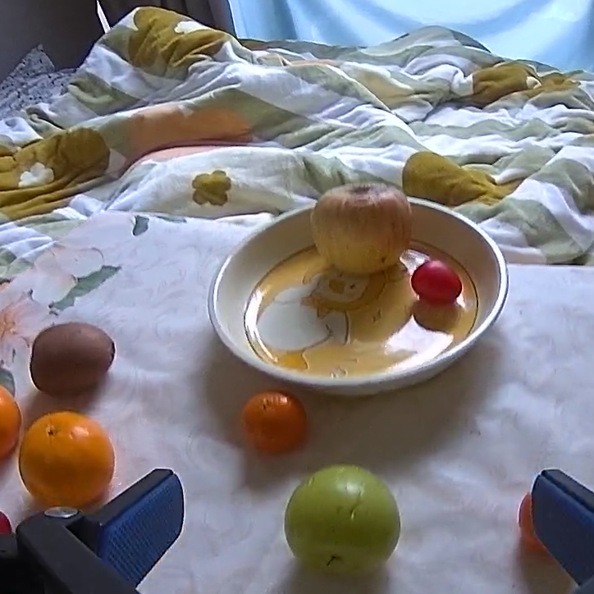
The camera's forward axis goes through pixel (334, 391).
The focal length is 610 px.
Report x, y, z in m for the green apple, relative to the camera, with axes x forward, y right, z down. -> 0.260, -0.004, 0.081
